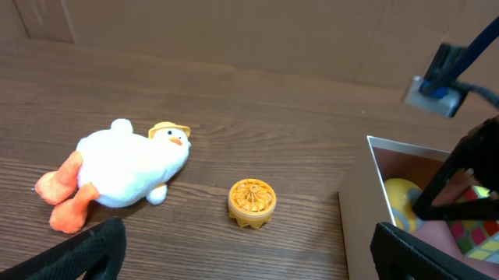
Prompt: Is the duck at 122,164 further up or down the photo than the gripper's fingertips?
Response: The duck at 122,164 is further up in the photo.

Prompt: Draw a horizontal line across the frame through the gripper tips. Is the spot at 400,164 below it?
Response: No.

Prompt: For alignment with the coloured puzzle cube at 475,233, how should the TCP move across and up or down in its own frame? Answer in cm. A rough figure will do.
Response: Go 24 cm right and 13 cm down.

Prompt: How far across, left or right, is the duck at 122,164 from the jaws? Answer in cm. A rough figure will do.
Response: 12 cm left, approximately.

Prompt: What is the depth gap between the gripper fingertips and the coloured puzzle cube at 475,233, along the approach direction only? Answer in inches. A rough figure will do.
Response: Still 5 in.

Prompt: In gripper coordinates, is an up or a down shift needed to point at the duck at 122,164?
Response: Move the gripper down.

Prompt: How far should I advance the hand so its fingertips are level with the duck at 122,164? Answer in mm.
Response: Close to 131 mm.

